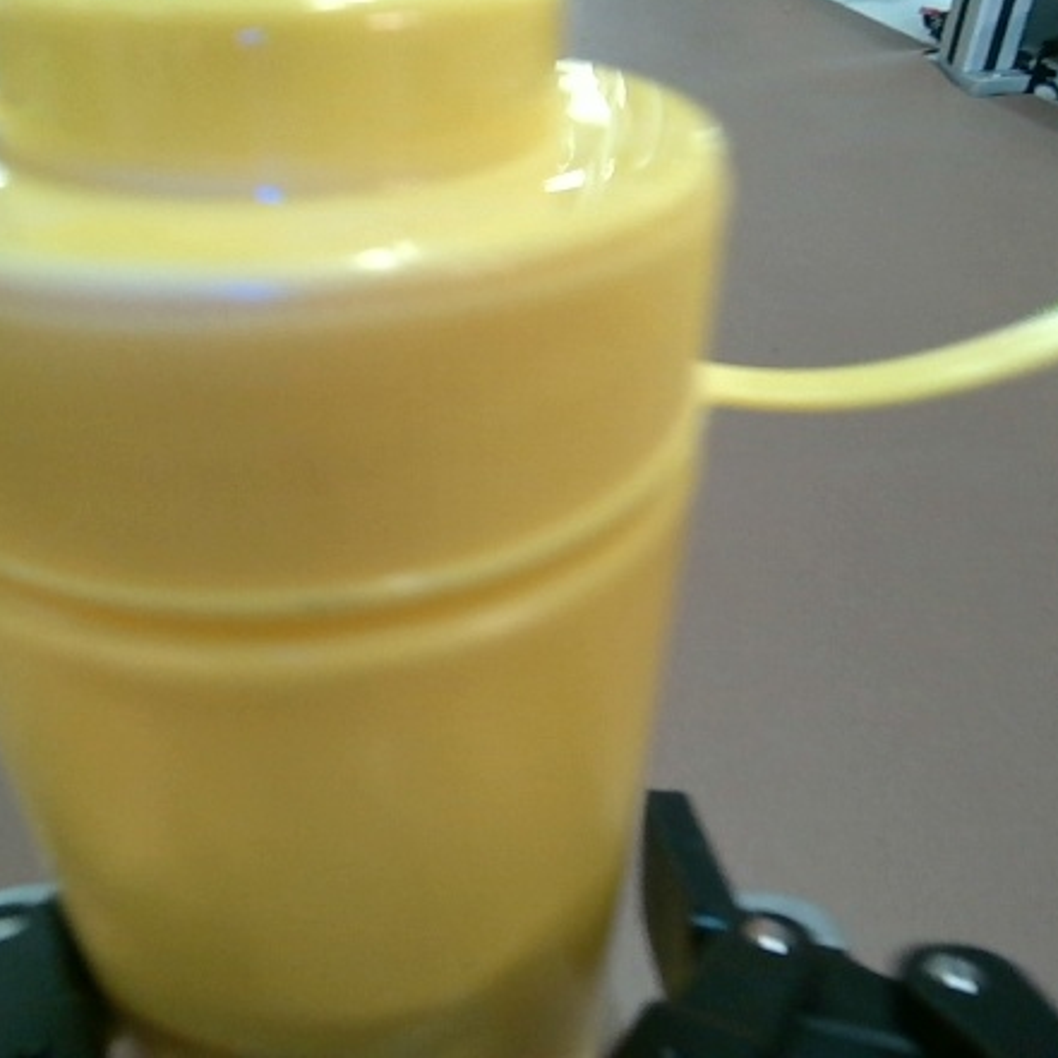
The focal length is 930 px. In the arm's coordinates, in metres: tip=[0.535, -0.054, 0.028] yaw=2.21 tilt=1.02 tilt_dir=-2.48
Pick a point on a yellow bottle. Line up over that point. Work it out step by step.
Yellow bottle: at (274, 308)
Spot straight below the gripper: (424, 824)
Gap right in the picture: about -0.006 m
Gap up in the picture: about -0.012 m, after correcting for the viewing angle (in raw pixels, the point is above the landing spot)
Picture right, in the arm's axes = (cos(yaw), sin(yaw)) = (cos(2.21), sin(2.21)) = (-0.597, 0.803)
Picture up, in the arm's axes = (-sin(yaw), cos(yaw)) = (-0.803, -0.597)
Move = gap right * picture right + gap up * picture up = -0.006 * (-0.597, 0.803) + (-0.012) * (-0.803, -0.597) = (0.013, 0.002) m
Goal = tip + move = (0.535, -0.054) + (0.013, 0.002) = (0.548, -0.052) m
Distance to move = sqrt(0.013^2 + 0.002^2) = 0.013 m
Lined up already (within 0.02 m)? 0.013 < 0.02, so yes
